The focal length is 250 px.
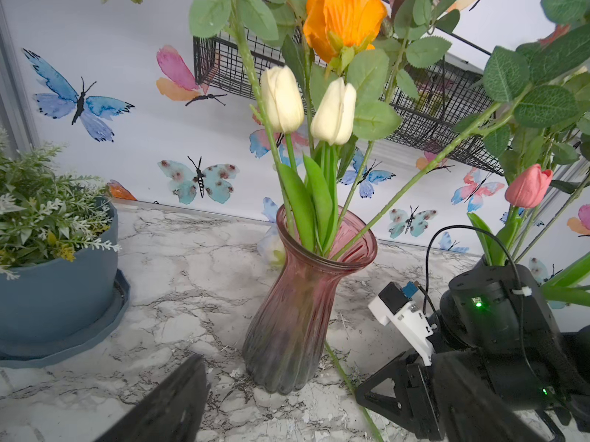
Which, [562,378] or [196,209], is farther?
[196,209]

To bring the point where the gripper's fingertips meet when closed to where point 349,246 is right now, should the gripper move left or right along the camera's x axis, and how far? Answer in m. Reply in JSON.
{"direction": "right", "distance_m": 0.050}

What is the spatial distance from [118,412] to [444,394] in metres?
0.32

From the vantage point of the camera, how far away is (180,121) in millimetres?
486

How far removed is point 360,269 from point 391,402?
0.570 feet

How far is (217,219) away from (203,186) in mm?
76

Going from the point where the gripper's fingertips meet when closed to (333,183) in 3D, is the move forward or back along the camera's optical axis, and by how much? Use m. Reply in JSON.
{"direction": "forward", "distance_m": 0.133}

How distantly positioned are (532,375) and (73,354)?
0.45m

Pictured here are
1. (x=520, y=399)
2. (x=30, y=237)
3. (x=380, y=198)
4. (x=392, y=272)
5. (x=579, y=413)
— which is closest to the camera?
(x=579, y=413)

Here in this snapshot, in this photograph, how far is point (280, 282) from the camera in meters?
0.25

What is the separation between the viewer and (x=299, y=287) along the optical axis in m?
0.23

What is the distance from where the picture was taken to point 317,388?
0.33 meters

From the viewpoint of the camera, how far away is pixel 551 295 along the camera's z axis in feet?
0.93

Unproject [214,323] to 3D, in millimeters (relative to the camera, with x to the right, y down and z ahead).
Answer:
(-114, 138, 364)

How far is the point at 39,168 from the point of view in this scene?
0.27 meters

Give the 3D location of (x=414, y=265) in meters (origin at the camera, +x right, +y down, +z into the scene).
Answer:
(0.310, 0.108, 0.613)

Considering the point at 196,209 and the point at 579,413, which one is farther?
the point at 196,209

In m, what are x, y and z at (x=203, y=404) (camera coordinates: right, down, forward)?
(-0.034, 0.065, 0.096)

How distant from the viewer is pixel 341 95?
0.588 feet

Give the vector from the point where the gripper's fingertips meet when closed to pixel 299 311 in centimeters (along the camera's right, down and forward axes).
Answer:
(-0.3, 3.3, 15.1)

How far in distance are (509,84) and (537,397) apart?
246 millimetres

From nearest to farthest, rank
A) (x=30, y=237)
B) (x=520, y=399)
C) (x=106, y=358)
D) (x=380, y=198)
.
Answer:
(x=520, y=399), (x=30, y=237), (x=106, y=358), (x=380, y=198)

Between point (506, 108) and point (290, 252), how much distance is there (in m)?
0.22

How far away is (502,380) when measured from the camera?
20.1 cm

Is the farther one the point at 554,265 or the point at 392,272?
the point at 554,265

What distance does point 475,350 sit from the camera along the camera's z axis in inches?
8.92

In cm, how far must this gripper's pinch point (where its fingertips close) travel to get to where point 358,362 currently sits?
32.6
